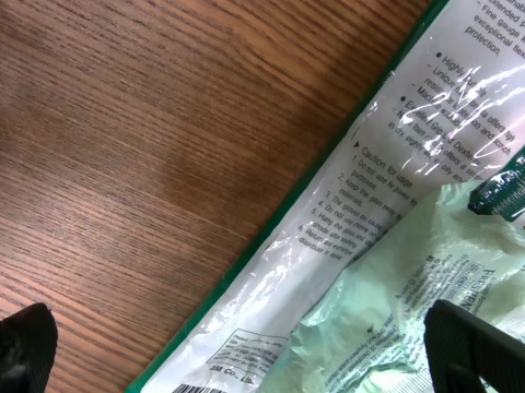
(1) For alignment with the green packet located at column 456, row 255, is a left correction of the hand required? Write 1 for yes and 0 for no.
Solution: 0
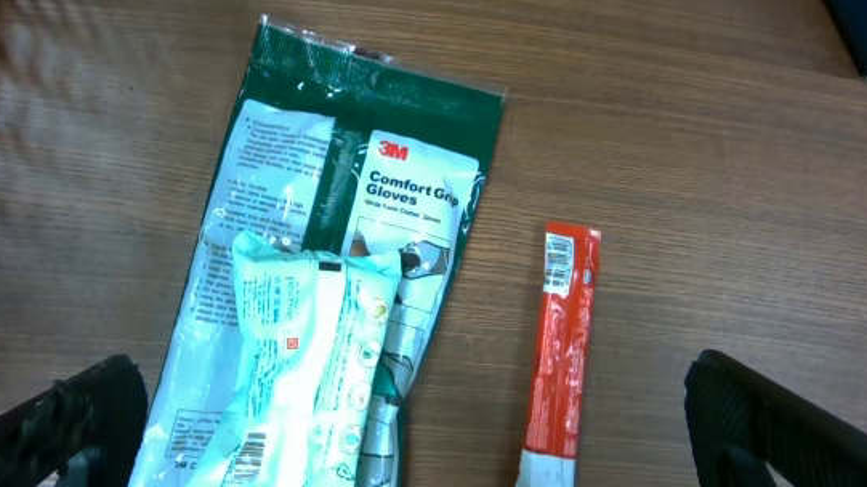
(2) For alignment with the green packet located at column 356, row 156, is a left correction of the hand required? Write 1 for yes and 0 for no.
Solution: 1
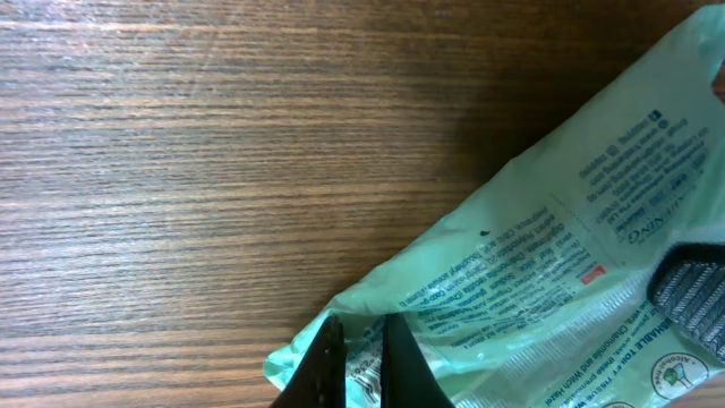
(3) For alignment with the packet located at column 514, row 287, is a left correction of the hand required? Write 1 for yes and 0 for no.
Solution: 0
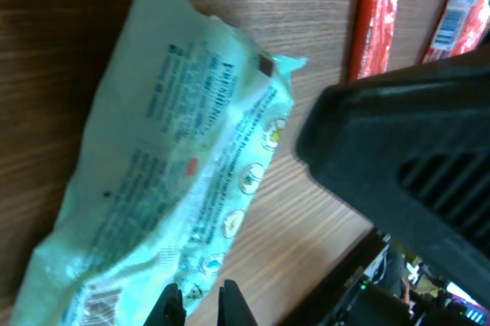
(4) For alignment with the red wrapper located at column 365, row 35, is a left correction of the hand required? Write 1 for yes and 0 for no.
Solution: 0
